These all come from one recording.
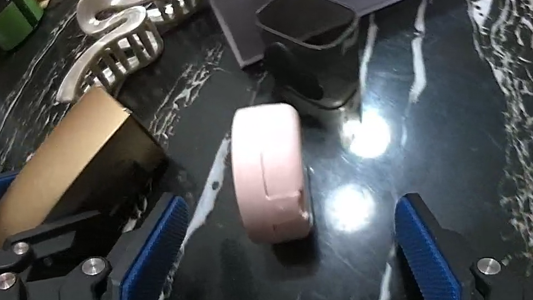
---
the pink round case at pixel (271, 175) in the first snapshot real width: 22 mm
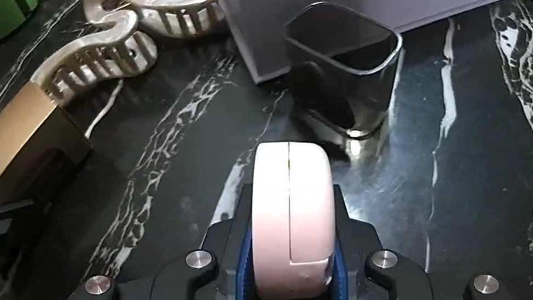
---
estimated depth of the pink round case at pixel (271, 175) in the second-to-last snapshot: 97 mm
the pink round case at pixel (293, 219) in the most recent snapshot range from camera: 79 mm
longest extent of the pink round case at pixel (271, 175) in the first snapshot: 47 mm
